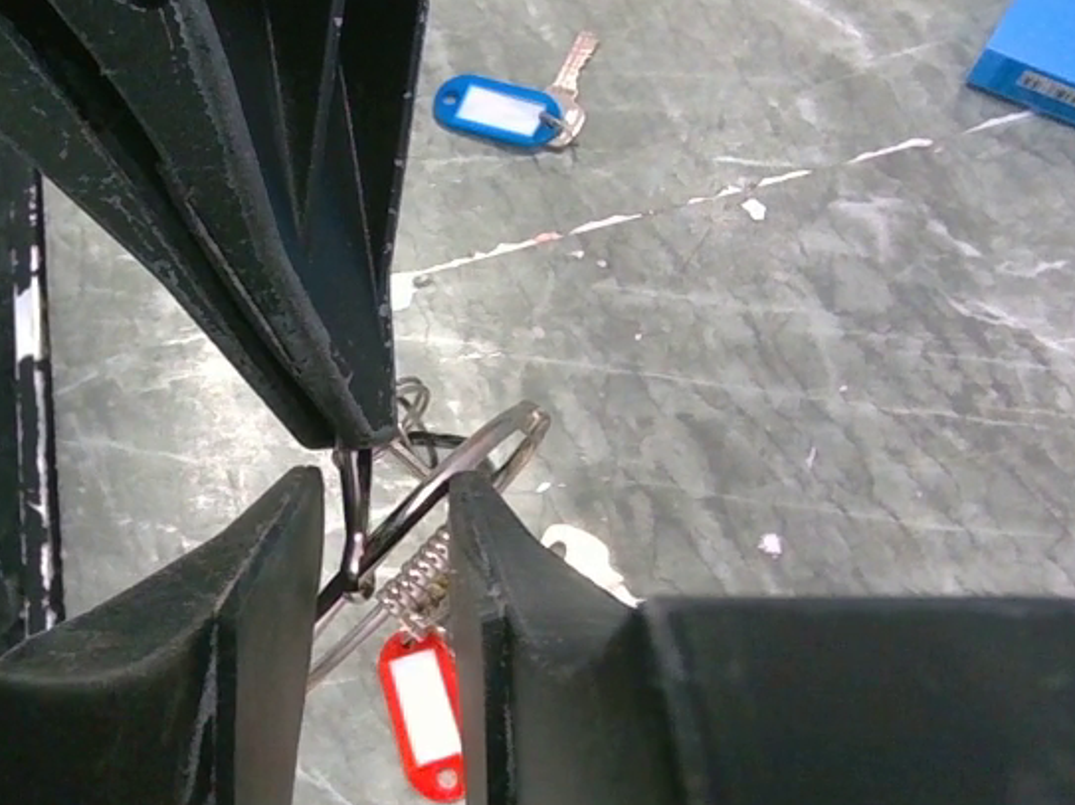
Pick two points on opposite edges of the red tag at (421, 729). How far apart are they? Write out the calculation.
Actual size ≈ 4.4 cm
Endpoints: (414, 640), (428, 798)
Size in the image = √((428 - 414)² + (798 - 640)²) = 159 px
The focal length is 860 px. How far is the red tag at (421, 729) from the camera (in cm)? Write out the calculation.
Depth = focal length · actual size / size in the image = 860 · 4.4 / 159 = 23.8 cm
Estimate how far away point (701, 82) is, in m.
0.306
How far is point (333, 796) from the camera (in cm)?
24.9
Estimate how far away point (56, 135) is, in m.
0.108
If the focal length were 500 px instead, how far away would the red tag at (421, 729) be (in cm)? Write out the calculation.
Depth = focal length · actual size / size in the image = 500 · 4.4 / 159 = 13.8 cm
